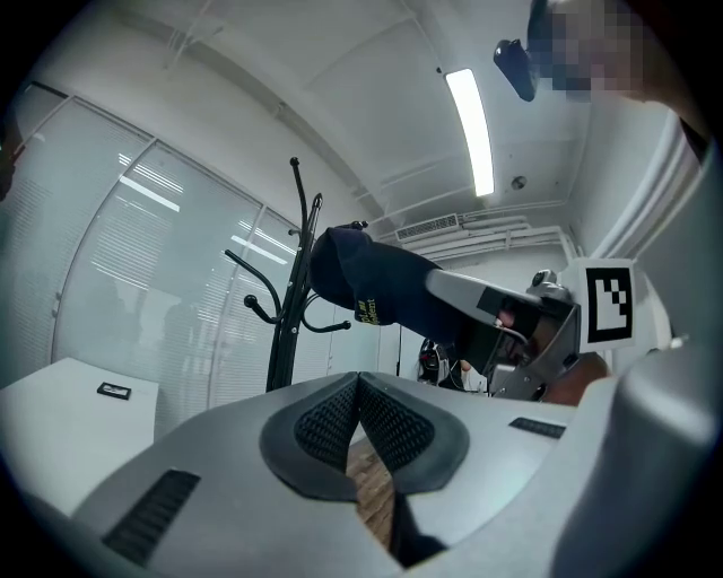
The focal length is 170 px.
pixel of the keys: Not found.
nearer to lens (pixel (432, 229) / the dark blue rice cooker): Not found.
